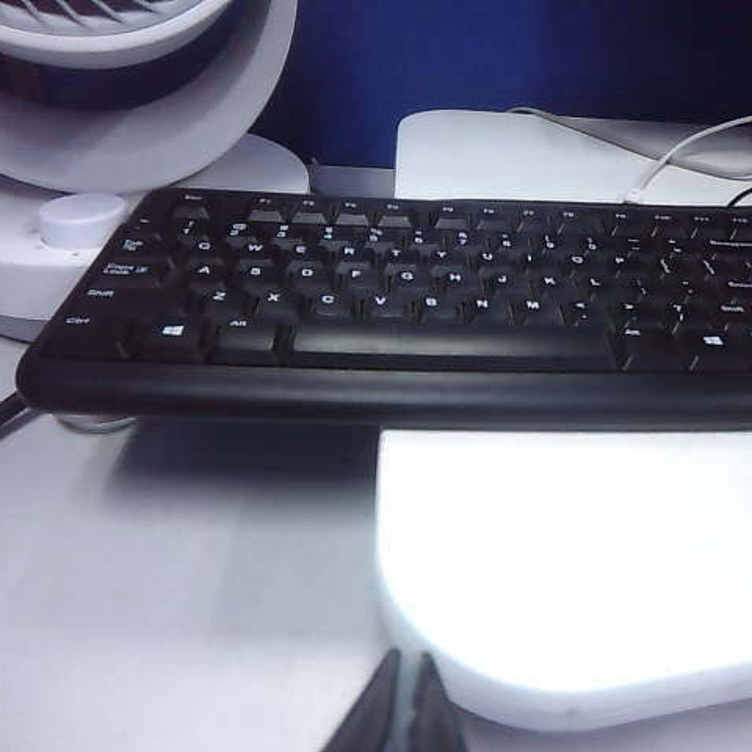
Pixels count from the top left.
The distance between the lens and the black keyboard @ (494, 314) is 246mm.
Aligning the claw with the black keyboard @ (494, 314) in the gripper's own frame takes 13mm right and 21mm down.
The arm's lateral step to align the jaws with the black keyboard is 13mm right.
